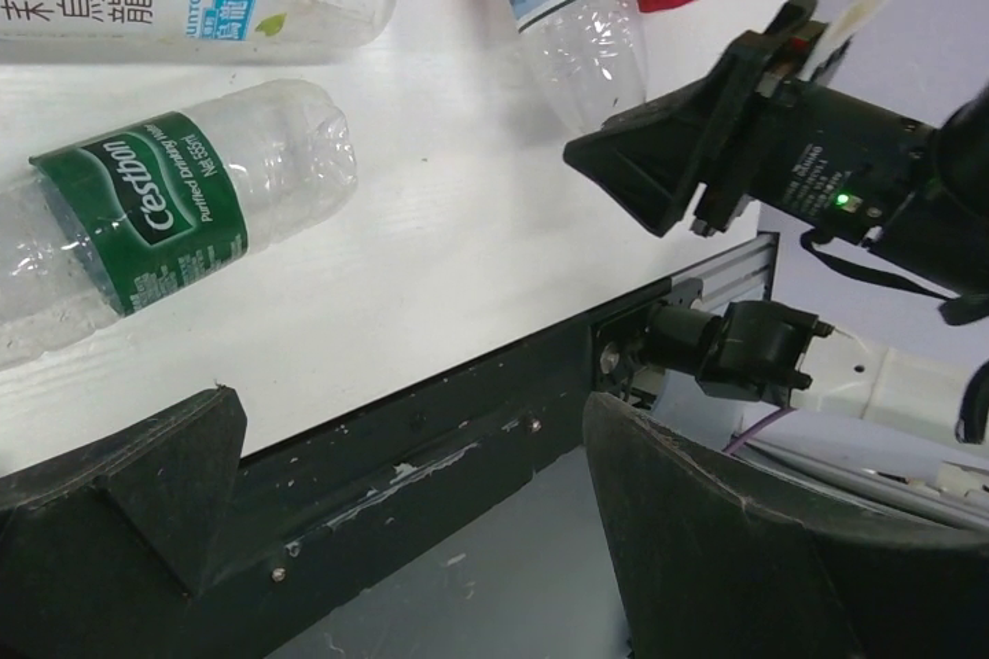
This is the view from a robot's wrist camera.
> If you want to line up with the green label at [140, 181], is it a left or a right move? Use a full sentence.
To bring the tool in line with the green label at [140, 181], nudge it left.
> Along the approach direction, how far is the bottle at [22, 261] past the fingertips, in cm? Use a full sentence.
Along where the gripper points, the separation between its tips and the bottle at [22, 261] is 5.9 cm.
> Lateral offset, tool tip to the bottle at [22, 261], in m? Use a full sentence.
Relative to the jaws, the side-to-side position of the bottle at [22, 261] is 0.130 m left.
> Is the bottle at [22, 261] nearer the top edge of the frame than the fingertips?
Yes.
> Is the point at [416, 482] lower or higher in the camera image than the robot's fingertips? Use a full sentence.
In the camera image, the point at [416, 482] appears lower than the robot's fingertips.
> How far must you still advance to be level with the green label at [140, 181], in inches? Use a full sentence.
The gripper's remaining advance to be level with the green label at [140, 181] is 3.7 in.
